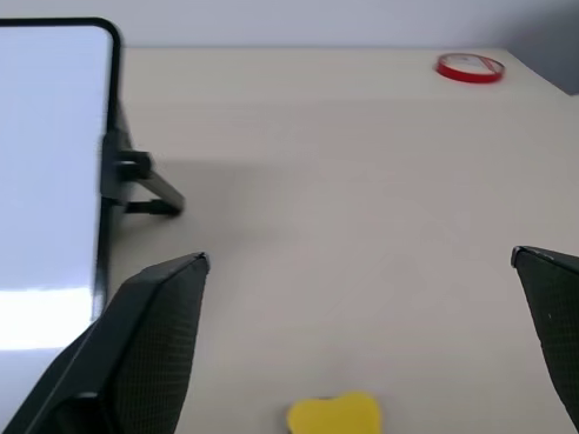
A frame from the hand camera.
### Camera-to-pixel (87, 212) range?
A. 23.7 centimeters
B. 67.5 centimeters
C. 40.0 centimeters
D. 14.0 centimeters
A

### I want to know how far pixel (11, 299) is from the camera.
A. 22.4 centimeters
B. 42.9 centimeters
A

### Quick check: how far is pixel (146, 414) from pixel (58, 220)?
A. 19.2 centimeters
B. 10.7 centimeters
A

### What's the depth to pixel (42, 226)?
A. 9.1 centimeters
B. 23.3 centimeters
C. 5.7 centimeters
D. 14.6 centimeters
B

### What depth would a depth sensor at the camera report for pixel (37, 386)?
A. 20.3 centimeters
B. 13.7 centimeters
C. 6.2 centimeters
D. 9.2 centimeters
C

### Depth estimate for pixel (146, 414), please.
A. 4.0 centimeters
B. 6.9 centimeters
B

### distance camera pixel (58, 220)
A. 23.4 centimeters
B. 15.6 centimeters
C. 10.4 centimeters
D. 6.9 centimeters
A

### Looking at this photo, what's the depth of pixel (81, 360)?
A. 12.0 centimeters
B. 3.3 centimeters
C. 22.9 centimeters
D. 6.3 centimeters
D

